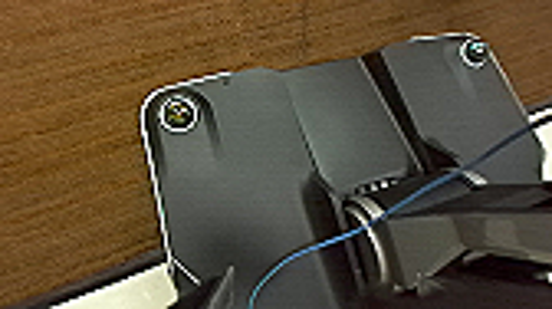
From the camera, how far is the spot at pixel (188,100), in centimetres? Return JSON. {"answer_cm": 43.4}
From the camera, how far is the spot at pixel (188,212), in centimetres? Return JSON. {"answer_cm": 40.3}
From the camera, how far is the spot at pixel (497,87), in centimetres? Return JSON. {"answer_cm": 54.9}
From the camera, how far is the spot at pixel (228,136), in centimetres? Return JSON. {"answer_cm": 44.2}
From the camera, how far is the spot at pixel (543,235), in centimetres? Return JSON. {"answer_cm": 19.8}
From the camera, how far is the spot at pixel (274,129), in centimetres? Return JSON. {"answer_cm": 45.4}
